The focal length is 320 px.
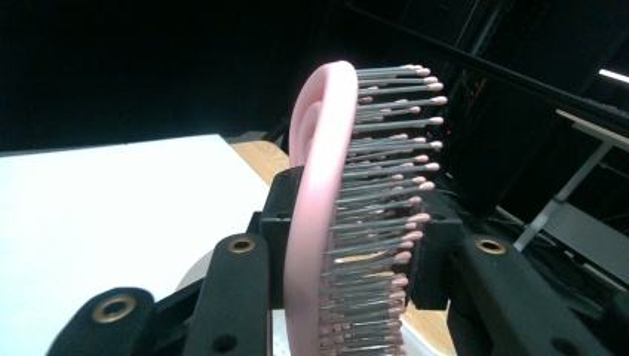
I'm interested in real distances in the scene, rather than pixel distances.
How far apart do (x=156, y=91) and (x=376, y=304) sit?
118.2 centimetres

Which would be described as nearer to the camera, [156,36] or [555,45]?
[156,36]

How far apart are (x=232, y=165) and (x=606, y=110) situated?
2.633ft

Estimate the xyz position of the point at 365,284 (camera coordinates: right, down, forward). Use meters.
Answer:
(0.012, 0.026, 0.077)

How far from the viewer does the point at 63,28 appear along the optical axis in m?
0.84

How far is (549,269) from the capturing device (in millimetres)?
1618

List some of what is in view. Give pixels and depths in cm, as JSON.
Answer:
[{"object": "brush", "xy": [319, 215], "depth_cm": 6.6}]

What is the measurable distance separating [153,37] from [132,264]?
36.77 inches

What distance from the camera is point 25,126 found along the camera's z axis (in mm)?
926

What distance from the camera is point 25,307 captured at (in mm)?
214

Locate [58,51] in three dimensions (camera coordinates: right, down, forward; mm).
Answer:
(-688, -340, 861)

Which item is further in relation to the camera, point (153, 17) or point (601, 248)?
point (601, 248)

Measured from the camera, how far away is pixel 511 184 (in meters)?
1.43

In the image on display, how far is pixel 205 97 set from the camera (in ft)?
3.88

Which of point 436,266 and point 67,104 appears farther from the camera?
point 67,104

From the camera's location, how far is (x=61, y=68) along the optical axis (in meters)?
0.89

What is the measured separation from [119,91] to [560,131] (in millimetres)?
1668

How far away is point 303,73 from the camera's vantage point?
1314 millimetres
